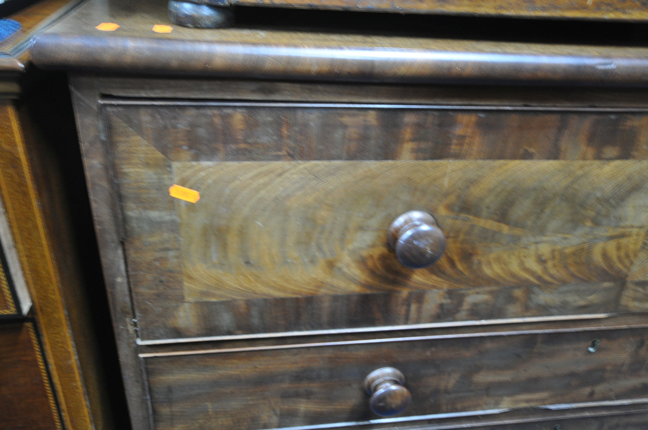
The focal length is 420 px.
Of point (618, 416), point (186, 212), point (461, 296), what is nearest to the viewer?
point (186, 212)

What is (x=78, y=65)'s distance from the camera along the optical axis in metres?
0.28

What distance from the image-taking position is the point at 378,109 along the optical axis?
1.08ft

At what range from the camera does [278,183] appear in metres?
0.34

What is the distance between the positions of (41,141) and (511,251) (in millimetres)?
418

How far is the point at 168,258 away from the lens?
36 centimetres

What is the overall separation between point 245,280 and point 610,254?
350 mm

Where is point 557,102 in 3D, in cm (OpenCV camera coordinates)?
(19, -9, 35)

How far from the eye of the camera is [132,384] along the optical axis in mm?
414

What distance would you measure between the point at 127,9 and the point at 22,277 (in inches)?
9.8

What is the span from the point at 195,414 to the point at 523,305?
1.15ft

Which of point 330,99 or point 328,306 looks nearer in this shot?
point 330,99

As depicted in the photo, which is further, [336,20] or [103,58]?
[336,20]

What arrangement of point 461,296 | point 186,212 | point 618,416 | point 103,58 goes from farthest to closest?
1. point 618,416
2. point 461,296
3. point 186,212
4. point 103,58

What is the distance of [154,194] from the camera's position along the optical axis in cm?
34

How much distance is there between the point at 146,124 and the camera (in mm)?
314

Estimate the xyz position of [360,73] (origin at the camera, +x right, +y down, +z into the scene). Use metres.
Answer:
(0.03, -0.10, 0.30)

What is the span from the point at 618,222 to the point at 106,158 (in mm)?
452

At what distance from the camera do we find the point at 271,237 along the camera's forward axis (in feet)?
1.18

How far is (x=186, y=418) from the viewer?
0.43 m

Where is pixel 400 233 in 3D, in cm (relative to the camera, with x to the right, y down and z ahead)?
(6, 2, 35)

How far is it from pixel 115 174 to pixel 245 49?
0.46 ft
